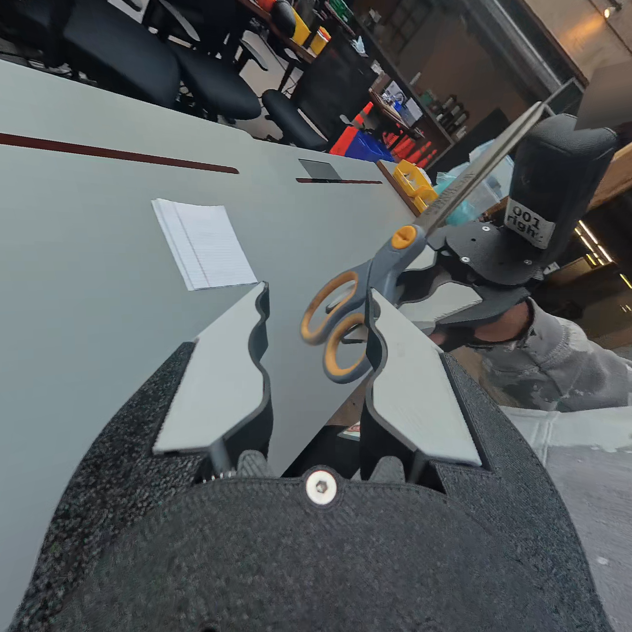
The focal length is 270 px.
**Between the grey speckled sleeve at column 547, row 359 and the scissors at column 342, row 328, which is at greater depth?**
The grey speckled sleeve is farther.

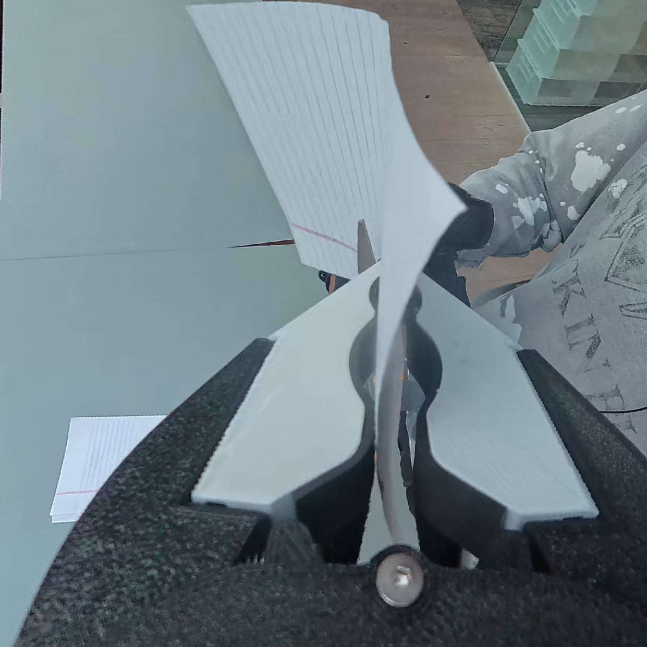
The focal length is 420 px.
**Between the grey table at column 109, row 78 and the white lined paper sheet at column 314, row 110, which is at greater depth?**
The grey table is farther.

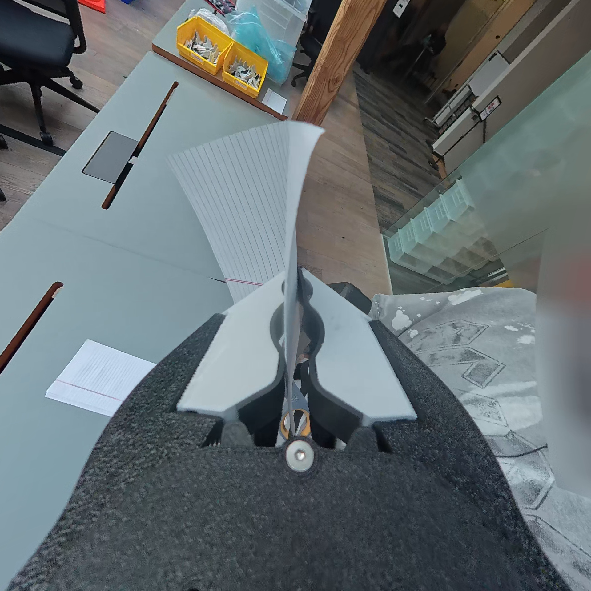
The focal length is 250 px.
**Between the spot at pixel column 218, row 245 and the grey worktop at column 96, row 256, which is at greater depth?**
The grey worktop at column 96, row 256 is farther.

